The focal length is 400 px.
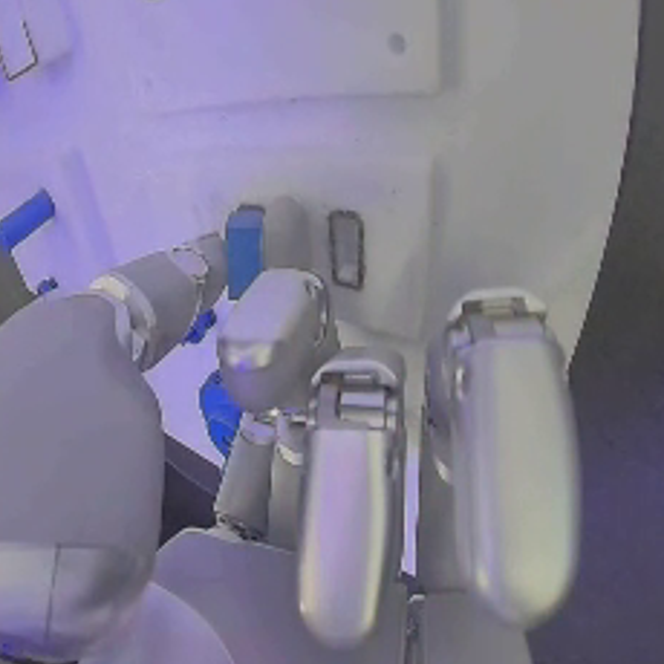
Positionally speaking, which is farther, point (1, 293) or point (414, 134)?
point (1, 293)

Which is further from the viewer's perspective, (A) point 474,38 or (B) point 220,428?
(B) point 220,428

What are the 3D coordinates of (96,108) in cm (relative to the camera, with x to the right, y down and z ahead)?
(-10.5, -8.6, 14.7)

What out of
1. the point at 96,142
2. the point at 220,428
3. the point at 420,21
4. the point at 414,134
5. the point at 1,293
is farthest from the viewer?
the point at 1,293

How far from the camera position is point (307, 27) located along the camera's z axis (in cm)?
9.6

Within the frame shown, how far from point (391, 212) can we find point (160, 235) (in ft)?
0.385

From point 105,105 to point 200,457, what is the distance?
0.833ft

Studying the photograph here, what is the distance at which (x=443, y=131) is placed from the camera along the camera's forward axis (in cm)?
10.5

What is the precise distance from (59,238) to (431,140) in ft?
0.736

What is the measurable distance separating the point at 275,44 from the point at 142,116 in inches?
2.94

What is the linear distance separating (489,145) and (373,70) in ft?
0.116

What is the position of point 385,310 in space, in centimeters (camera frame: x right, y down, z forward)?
(1.9, -0.6, 13.9)

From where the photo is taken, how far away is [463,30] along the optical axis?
0.089m

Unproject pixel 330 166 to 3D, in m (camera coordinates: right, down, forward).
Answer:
(0.001, -0.041, 0.118)

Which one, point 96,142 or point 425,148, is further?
point 96,142

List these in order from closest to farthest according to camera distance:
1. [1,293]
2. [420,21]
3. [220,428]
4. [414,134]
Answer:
[420,21]
[414,134]
[220,428]
[1,293]

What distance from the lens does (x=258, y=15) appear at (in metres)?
0.098

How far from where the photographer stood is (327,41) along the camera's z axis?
0.316 ft

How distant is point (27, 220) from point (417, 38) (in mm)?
212

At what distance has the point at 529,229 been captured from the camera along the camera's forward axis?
110 mm

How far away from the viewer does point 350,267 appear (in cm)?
13.5

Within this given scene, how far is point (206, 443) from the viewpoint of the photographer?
0.293 meters

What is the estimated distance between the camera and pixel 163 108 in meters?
0.127
